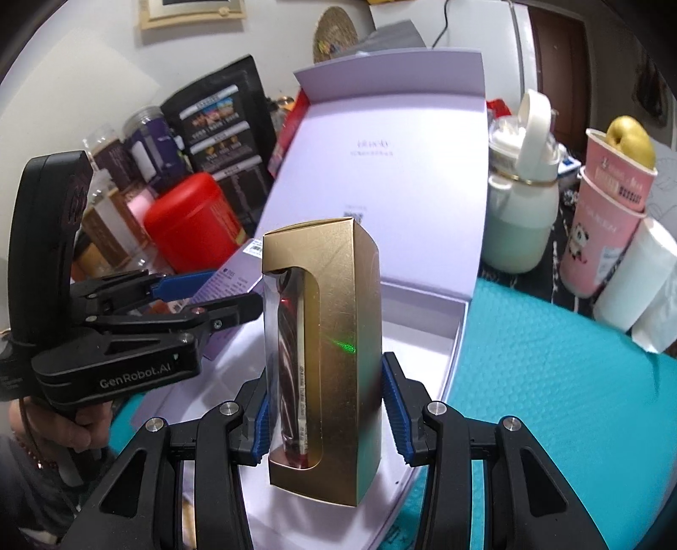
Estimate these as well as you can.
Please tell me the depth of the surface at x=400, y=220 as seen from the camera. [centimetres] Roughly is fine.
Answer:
20 cm or so.
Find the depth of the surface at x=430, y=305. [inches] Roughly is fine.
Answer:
It's about 8 in away.
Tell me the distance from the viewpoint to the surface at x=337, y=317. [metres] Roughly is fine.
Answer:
Roughly 0.09 m.
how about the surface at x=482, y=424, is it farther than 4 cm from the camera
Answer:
yes
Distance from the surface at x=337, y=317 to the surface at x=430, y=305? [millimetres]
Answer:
Looks like 130 mm.
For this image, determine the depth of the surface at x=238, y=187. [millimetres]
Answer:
Its depth is about 307 mm.
